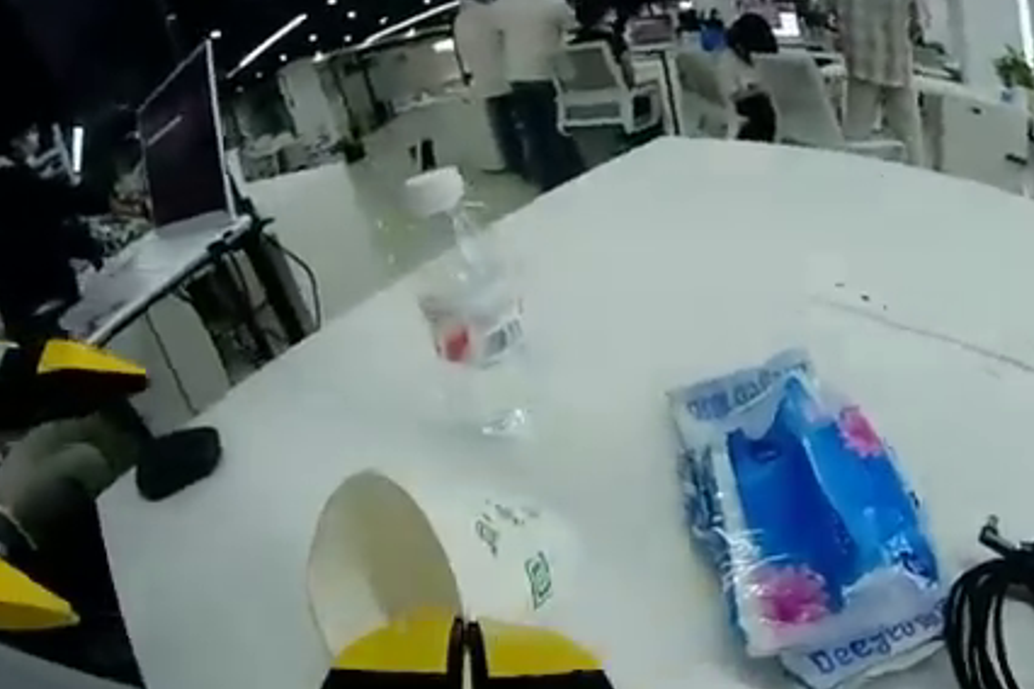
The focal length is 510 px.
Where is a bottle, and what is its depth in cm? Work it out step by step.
Position in the image: (469, 304)
Endpoints: (426, 316), (513, 287)
Size in the image = √((513 − 426)² + (316 − 287)²) = 92 px
Physical size ≈ 5.5 cm
Depth = focal length × physical size ÷ size in the image = 510 × 5.5 ÷ 92 = 30.5 cm
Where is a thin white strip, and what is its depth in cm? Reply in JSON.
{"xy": [297, 20], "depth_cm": 445.7}
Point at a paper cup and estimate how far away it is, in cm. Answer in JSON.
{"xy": [411, 542], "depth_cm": 14.8}
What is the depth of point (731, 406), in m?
0.28
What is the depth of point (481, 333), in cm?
29.9
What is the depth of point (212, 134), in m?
0.51
